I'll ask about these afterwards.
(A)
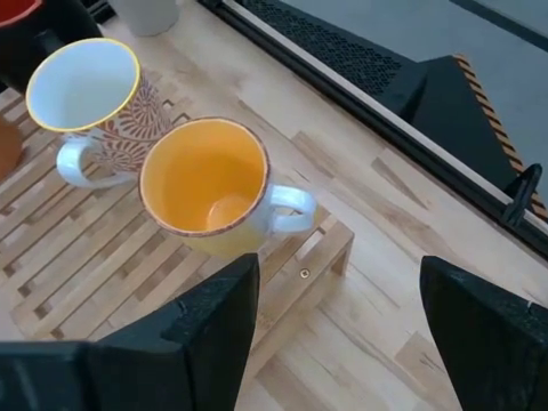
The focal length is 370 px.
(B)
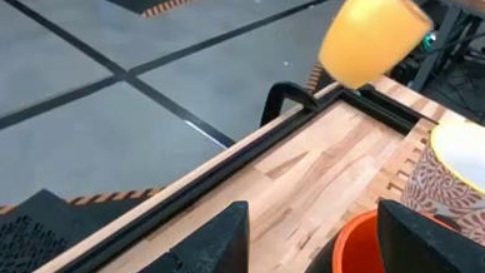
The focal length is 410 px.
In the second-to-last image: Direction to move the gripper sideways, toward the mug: left.
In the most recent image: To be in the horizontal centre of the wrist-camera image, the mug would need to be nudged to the left.
